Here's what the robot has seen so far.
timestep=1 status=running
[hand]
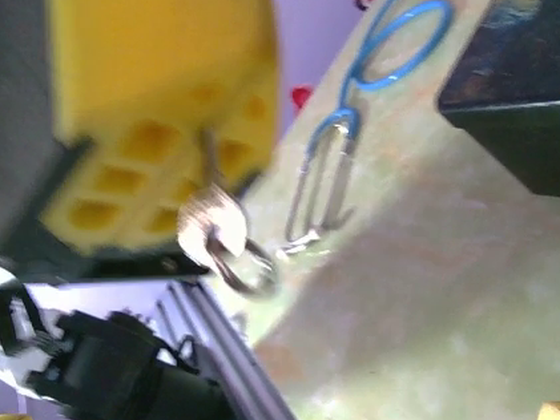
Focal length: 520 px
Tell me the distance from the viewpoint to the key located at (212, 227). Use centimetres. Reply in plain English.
Its depth is about 12.5 centimetres.
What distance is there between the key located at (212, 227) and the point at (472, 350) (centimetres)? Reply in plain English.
I'd say 21.0 centimetres.
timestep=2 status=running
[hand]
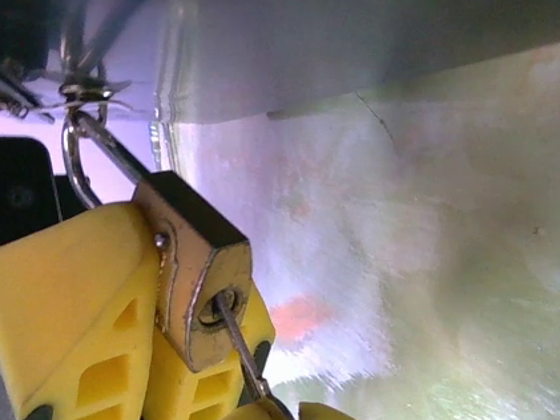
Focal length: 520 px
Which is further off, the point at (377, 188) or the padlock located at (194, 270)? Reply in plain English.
The point at (377, 188) is the more distant one.
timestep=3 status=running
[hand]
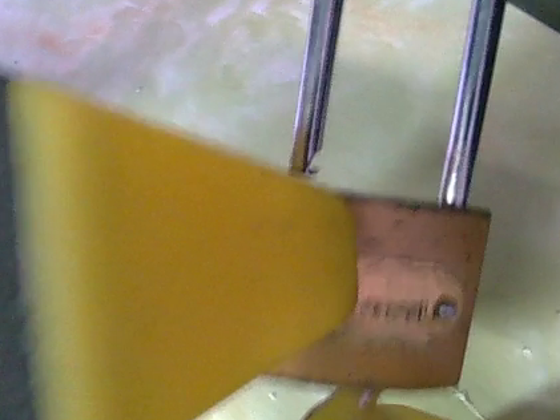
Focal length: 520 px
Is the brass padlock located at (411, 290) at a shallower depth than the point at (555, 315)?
yes
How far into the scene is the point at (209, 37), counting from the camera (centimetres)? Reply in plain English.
Approximately 16.8 centimetres.
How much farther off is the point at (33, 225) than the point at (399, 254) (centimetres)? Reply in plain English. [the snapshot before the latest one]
Around 4.0 centimetres, I think.
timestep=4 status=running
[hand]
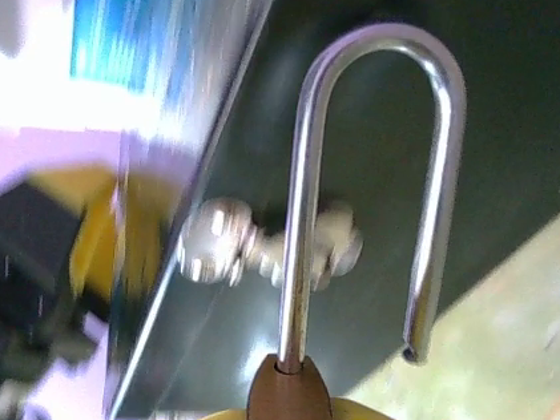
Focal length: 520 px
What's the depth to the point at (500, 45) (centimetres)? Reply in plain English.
Somewhere near 8.1 centimetres.
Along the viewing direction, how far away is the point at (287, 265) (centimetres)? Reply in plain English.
That's 8.1 centimetres.
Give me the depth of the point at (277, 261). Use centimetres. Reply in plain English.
10.7 centimetres from the camera.
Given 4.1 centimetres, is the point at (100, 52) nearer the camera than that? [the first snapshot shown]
no
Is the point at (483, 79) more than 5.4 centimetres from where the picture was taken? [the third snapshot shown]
yes
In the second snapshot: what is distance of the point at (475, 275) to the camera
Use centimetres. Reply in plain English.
Roughly 10.3 centimetres.
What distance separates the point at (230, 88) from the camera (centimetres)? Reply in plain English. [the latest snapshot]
About 8.2 centimetres.
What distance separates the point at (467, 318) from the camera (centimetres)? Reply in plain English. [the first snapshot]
Estimated at 29.5 centimetres.
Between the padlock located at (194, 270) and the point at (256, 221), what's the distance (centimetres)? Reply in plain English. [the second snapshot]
Estimated: 16.2 centimetres.
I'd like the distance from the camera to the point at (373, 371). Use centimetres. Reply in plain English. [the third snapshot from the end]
Approximately 14.7 centimetres.
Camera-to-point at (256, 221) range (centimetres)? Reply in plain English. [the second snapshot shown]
The camera is 24.7 centimetres from the point at (256, 221).
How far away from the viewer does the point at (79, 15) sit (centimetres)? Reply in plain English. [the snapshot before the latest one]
Approximately 21.8 centimetres.
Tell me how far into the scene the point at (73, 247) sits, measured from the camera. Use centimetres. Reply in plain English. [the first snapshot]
I'd estimate 11.4 centimetres.
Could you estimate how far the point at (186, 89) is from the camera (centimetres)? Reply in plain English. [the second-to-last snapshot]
Around 16.5 centimetres.
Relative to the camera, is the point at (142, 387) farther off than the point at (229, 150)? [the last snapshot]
yes
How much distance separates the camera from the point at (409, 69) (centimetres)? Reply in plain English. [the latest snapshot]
It's about 8.4 centimetres away.
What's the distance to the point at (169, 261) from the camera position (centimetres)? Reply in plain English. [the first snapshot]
Close to 15.1 centimetres.
